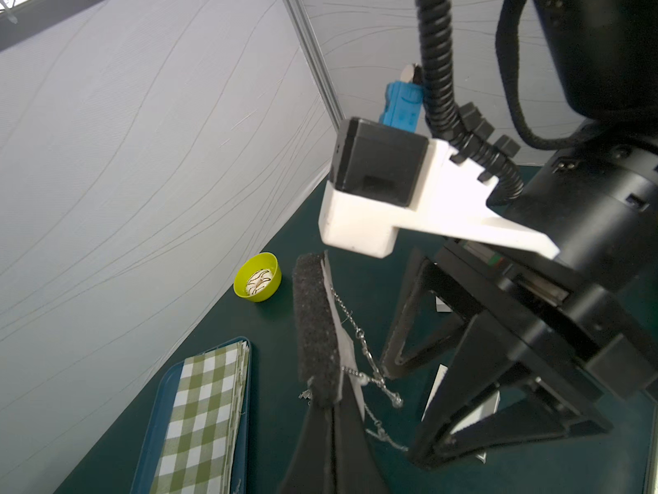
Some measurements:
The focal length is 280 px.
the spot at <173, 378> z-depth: 59.2 cm
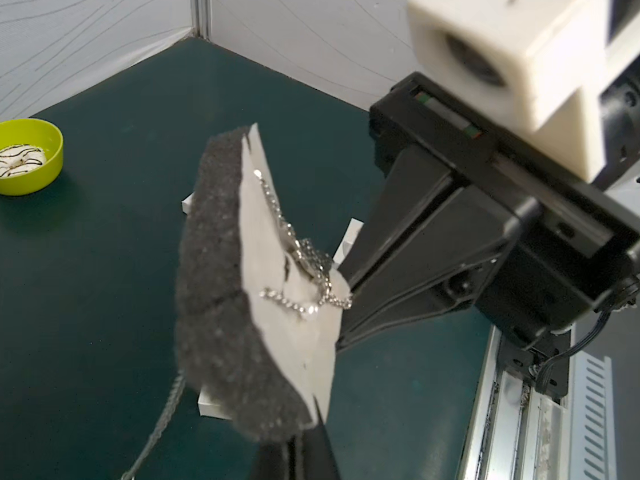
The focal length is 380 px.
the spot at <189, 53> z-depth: 75.4 cm
